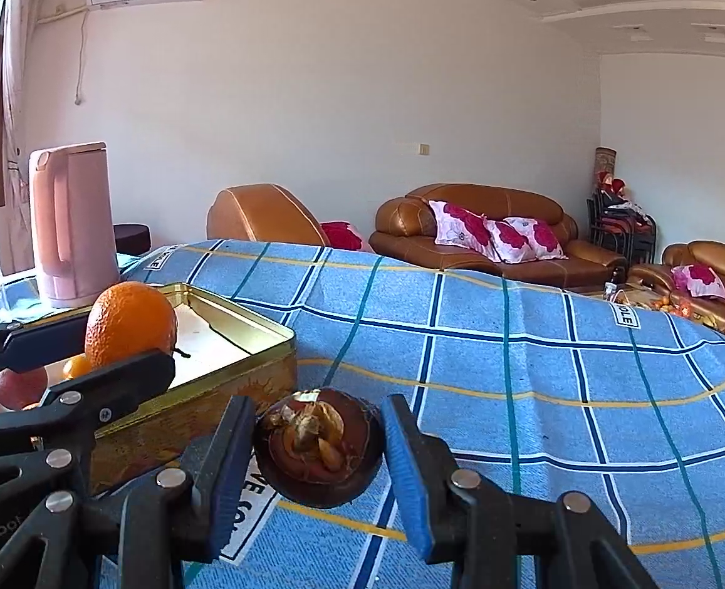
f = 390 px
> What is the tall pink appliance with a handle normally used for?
Boiling water
> What's the distance to the pink kettle seen at 73,225 from the camera position? In centimeters, please. Reply in plain English.
It's about 39.6 cm away.
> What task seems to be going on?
The gripper is picking up or moving a dark round fruit near an open tin that holds other fruit.
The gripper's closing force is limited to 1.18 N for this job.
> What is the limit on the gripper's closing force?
1.18 N
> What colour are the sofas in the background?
Brown
